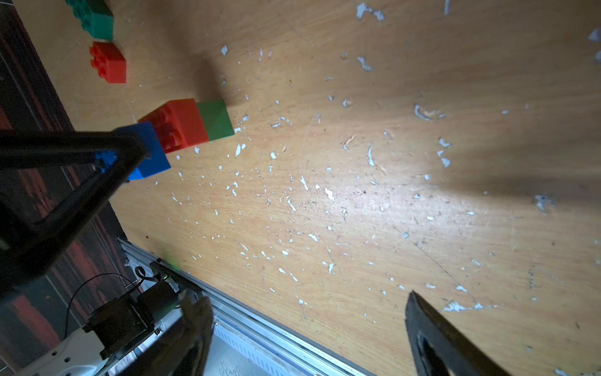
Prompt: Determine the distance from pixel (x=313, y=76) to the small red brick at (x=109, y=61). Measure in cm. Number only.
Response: 27.5

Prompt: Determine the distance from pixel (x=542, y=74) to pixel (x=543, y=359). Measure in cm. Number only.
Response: 16.0

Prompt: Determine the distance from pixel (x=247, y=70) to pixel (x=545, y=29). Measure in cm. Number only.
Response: 17.1

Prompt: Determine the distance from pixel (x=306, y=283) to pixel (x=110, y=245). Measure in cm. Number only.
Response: 73.3

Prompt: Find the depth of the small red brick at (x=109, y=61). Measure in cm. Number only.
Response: 25.4

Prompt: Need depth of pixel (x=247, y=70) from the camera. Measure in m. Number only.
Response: 0.171

